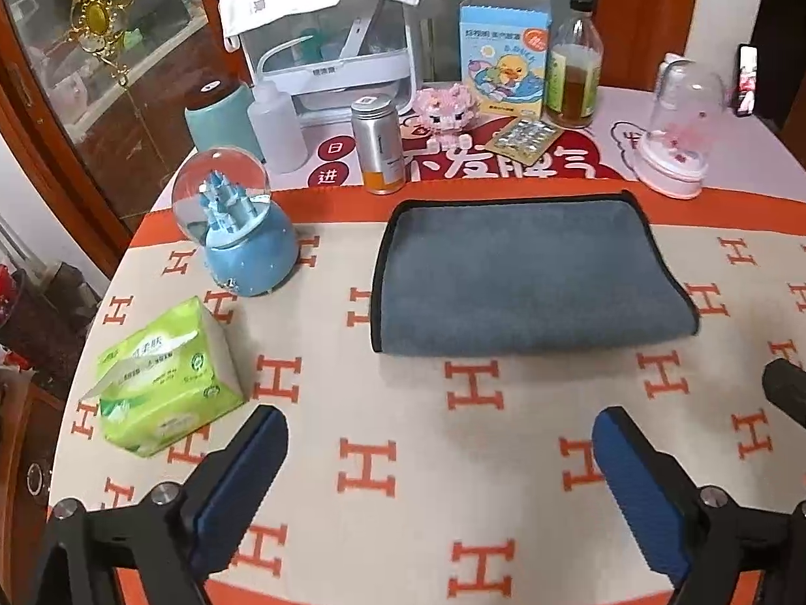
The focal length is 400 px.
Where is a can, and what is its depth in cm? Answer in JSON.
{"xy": [374, 119], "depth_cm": 39.4}
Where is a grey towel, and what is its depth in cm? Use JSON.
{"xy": [483, 278], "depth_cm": 37.6}
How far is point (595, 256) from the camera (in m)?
0.384
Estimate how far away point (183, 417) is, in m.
0.282
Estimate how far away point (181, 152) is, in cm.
106.7
